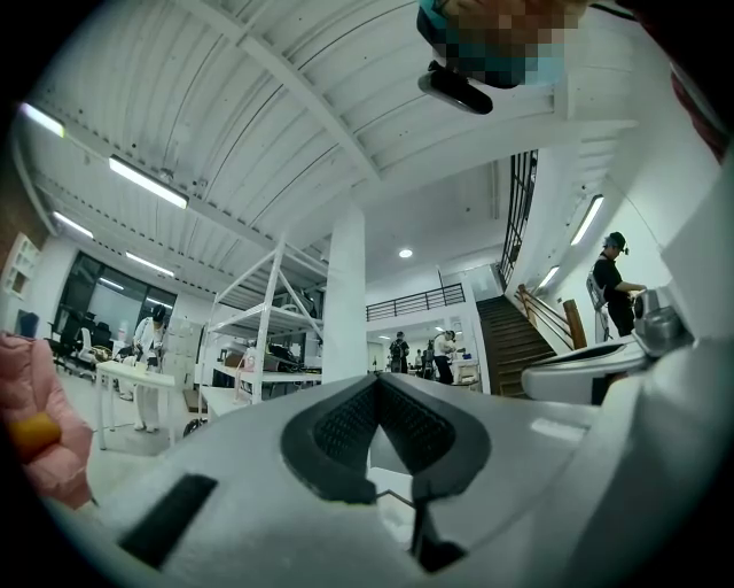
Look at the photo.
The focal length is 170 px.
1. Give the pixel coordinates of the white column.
x=344, y=299
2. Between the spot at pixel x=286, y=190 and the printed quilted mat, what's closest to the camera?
not found
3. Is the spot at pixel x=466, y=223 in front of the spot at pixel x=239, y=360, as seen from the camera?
no
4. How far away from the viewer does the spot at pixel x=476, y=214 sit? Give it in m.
5.3
